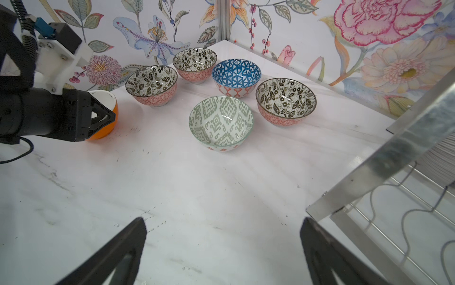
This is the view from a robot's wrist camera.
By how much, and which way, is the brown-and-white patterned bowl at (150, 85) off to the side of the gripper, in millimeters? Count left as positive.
180
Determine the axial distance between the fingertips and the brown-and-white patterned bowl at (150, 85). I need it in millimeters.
366
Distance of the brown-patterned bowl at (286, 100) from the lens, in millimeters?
368
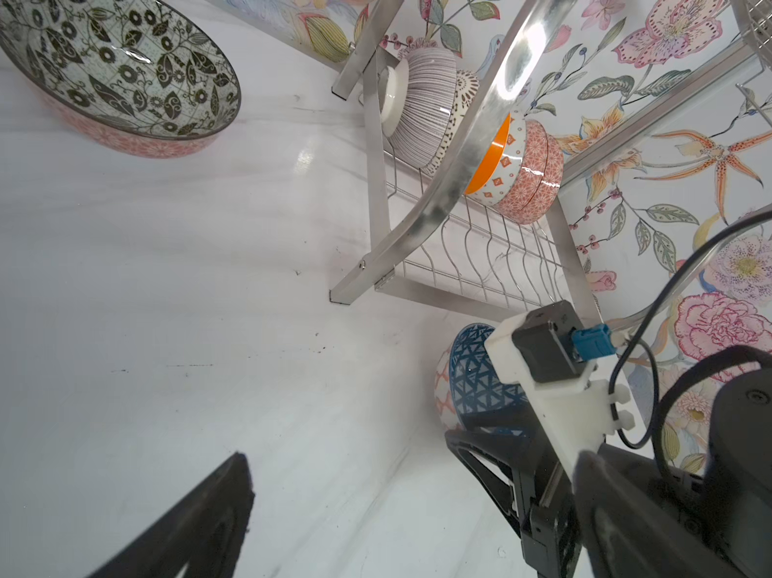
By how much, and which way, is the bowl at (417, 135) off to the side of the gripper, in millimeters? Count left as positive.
-7
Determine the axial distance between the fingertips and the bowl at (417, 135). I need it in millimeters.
294
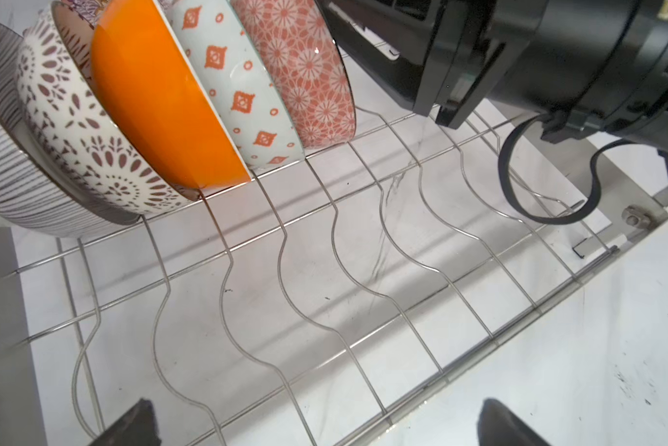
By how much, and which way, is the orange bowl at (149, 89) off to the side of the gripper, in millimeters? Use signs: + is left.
77
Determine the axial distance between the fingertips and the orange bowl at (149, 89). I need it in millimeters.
104
